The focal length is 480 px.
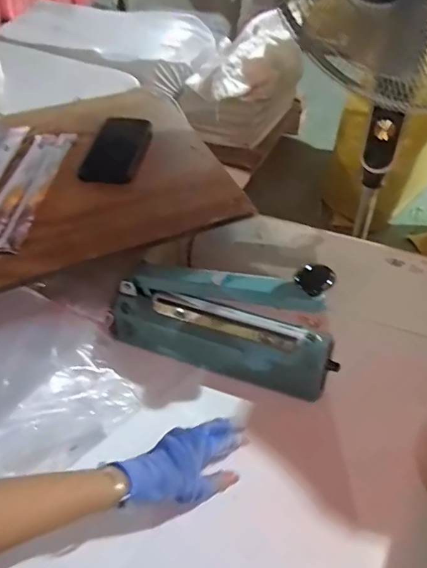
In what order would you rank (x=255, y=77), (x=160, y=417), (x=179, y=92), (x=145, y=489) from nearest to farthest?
(x=145, y=489) < (x=160, y=417) < (x=255, y=77) < (x=179, y=92)

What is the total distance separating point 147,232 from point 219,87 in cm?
99.2

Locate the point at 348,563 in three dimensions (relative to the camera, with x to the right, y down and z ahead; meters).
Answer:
(0.151, 0.315, 0.507)

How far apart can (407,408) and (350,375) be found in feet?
0.28

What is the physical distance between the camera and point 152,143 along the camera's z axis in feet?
2.54

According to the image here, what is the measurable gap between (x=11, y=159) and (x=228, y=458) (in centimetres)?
54.6

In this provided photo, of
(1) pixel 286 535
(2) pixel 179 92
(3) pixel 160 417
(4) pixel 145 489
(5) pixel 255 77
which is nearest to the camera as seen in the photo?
(4) pixel 145 489

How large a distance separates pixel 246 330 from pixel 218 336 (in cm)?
4.5

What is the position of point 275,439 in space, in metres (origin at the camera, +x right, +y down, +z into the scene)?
(0.083, 0.210, 0.626)

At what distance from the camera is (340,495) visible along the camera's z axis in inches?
22.63

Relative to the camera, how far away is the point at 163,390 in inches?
26.13

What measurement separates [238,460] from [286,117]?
5.219 ft

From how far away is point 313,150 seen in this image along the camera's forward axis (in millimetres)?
1669

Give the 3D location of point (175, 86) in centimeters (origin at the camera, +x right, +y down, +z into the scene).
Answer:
(-13.4, -69.6, 174.5)

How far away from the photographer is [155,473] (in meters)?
0.49

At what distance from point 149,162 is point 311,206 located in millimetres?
937

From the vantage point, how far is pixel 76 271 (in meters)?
0.70

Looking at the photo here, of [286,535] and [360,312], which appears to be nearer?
[286,535]

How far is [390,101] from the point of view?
2.200ft

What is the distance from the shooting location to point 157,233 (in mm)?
647

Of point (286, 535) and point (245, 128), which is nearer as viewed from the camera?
point (286, 535)

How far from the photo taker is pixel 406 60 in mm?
623

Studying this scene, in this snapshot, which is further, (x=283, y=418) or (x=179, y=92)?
(x=179, y=92)
